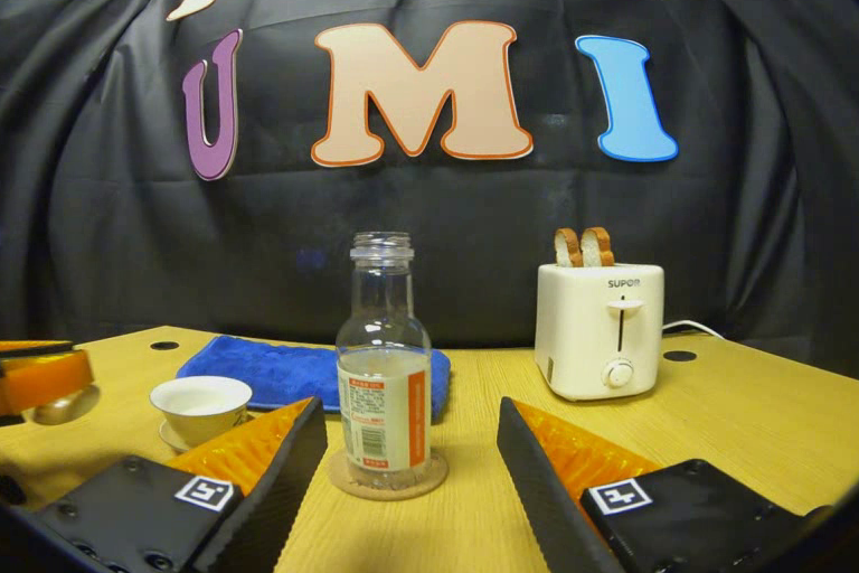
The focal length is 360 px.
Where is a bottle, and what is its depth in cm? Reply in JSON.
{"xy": [383, 366], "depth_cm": 20.9}
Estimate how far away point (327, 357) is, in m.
0.47
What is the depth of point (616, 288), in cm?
33.4
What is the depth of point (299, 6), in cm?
58.7
